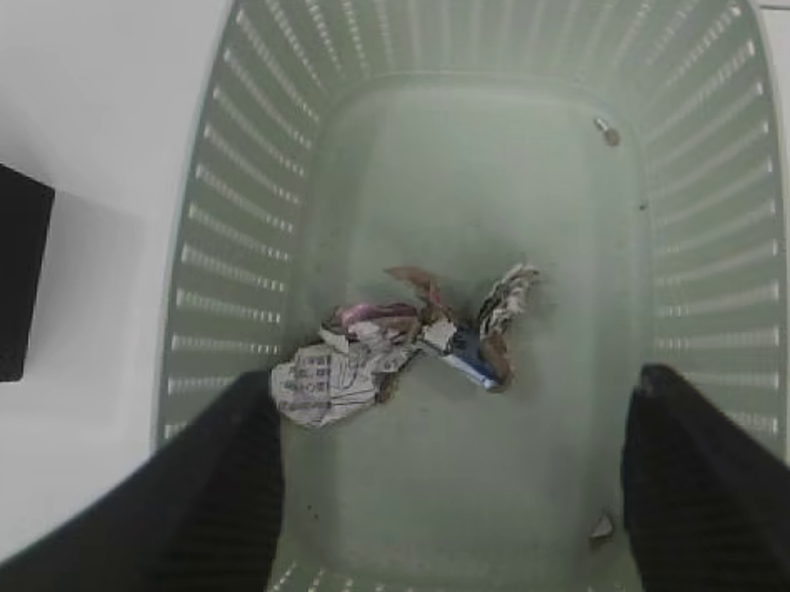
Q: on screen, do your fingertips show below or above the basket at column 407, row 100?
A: below
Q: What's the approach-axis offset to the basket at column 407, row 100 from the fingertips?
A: 203 mm
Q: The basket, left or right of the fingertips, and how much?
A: left: 12 mm
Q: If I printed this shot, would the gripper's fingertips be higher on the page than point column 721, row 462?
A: yes
